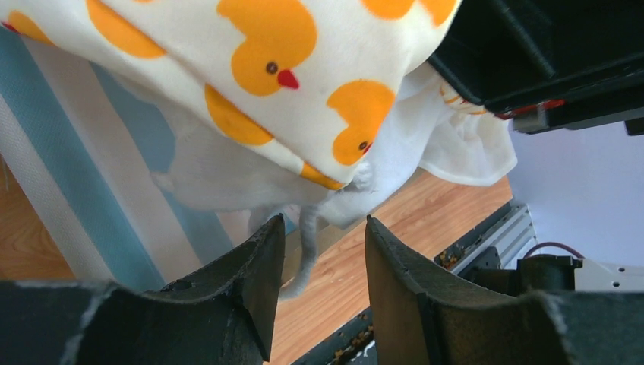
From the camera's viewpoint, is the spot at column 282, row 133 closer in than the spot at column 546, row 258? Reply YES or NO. YES
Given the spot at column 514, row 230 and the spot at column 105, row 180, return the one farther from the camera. the spot at column 514, row 230
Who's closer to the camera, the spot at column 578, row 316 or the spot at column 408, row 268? the spot at column 578, row 316
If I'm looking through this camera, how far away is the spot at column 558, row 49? about 3.4 inches
